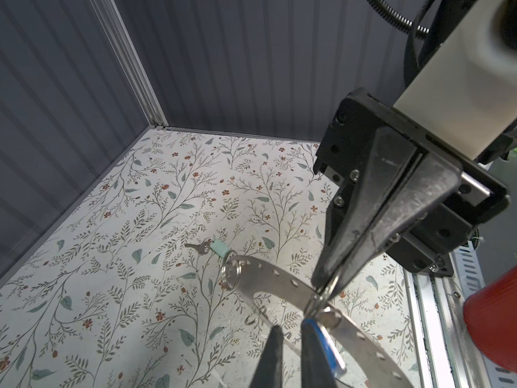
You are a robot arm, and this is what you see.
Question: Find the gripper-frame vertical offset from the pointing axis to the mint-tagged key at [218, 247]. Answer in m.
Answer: 0.181 m down.

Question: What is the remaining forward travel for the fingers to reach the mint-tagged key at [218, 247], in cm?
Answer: 30.6 cm.

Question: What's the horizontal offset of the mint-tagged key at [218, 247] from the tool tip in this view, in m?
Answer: 0.134 m left.

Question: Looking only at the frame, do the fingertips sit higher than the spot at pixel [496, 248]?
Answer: No.

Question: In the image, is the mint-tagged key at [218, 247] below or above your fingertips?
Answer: Above.

